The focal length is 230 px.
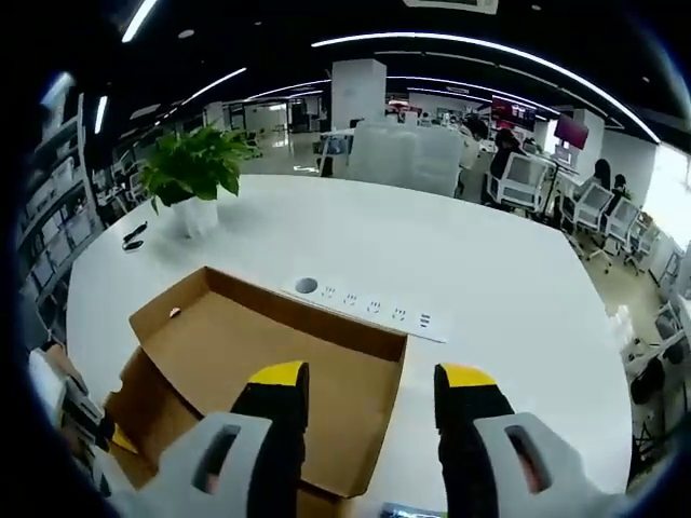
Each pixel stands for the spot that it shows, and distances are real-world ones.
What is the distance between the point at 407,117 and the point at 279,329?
516.0 cm

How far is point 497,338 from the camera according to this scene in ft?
1.013

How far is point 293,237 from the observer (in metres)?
0.533

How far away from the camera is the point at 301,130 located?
14.712 feet

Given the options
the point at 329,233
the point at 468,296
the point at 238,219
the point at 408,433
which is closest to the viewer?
the point at 408,433

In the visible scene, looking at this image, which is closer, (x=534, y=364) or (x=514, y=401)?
(x=514, y=401)

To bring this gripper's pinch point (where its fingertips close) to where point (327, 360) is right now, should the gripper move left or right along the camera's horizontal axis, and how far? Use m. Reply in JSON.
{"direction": "left", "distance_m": 0.049}

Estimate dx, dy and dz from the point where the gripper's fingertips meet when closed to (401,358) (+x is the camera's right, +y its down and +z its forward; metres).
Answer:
(0.027, 0.045, 0.093)

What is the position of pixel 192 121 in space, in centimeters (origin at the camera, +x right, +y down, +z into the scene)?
(-417.0, -344.7, 350.9)

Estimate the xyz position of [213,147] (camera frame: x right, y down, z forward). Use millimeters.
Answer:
(-394, -302, 440)

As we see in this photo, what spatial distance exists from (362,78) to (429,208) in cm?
501.8

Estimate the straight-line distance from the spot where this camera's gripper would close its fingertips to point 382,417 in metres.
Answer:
0.089

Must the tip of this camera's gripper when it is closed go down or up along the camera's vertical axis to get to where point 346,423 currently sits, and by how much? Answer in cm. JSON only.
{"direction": "down", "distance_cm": 8.1}

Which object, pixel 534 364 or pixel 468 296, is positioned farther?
pixel 468 296

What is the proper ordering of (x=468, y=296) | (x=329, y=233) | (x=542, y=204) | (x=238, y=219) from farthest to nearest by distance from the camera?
1. (x=542, y=204)
2. (x=238, y=219)
3. (x=329, y=233)
4. (x=468, y=296)

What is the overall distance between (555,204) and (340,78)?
188.62 inches

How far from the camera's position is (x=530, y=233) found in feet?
1.961

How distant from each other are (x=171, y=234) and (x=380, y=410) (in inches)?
32.21

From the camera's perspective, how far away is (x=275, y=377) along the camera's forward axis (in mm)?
86

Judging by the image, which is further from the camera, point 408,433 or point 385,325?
point 385,325

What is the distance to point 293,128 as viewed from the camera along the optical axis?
4456 millimetres

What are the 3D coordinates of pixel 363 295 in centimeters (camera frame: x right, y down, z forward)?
(-0.1, 5.5, 38.8)

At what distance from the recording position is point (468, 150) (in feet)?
6.652

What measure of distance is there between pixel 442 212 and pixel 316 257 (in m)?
0.423

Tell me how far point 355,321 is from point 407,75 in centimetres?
574.1

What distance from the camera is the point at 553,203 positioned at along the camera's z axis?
7.418ft

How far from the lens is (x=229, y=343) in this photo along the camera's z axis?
0.700ft
